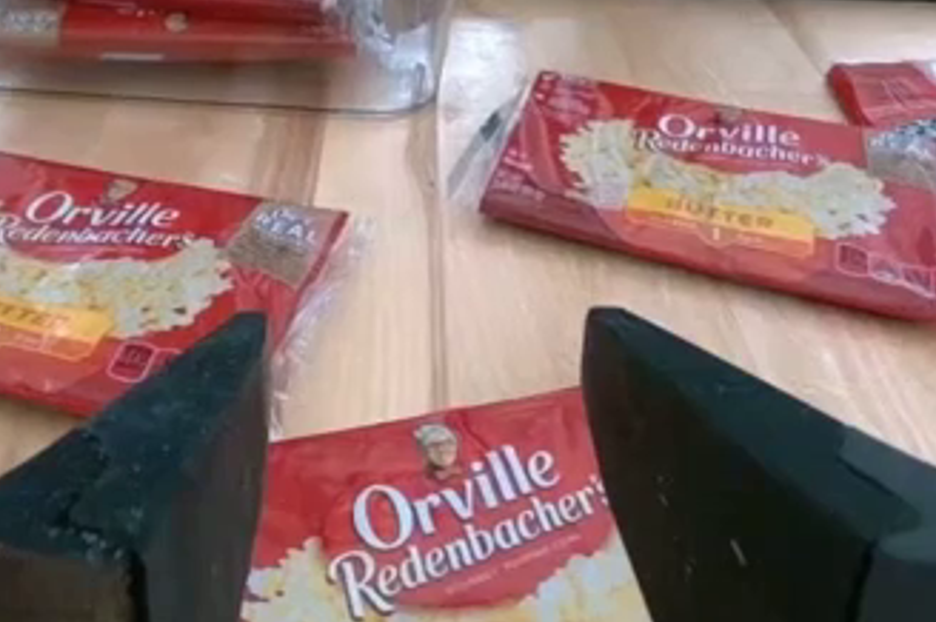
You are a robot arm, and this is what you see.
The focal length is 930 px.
(1) In the wrist cam view, is the picture-up packet seen at (449, 583) up or down from where the gripper points, and by how much?
Solution: down by 9 cm
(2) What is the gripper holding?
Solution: Nothing clearly; jaws are open
(3) hmm, the picture-up packet seen at (449, 583)... left of my hand or right?
Solution: right
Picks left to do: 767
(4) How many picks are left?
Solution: 767 picks
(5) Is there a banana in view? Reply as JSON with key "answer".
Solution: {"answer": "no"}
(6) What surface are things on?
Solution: Light wood-look surface
